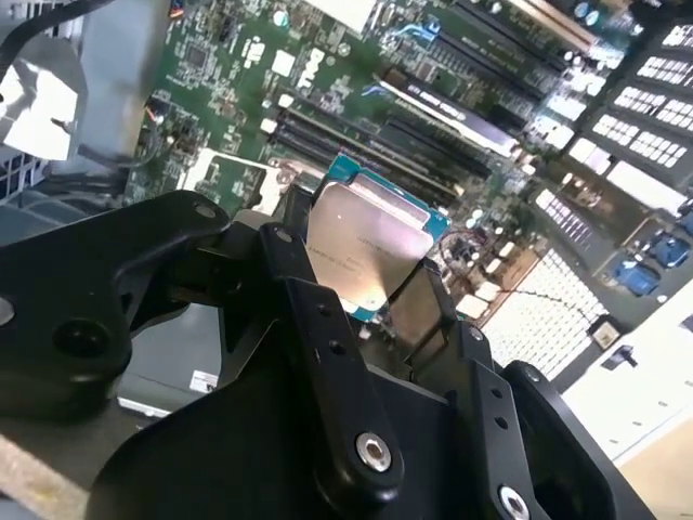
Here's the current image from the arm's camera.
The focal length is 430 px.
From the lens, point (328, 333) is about 3 inches away.
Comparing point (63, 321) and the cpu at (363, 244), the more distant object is the cpu at (363, 244).
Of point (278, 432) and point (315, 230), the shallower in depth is point (278, 432).
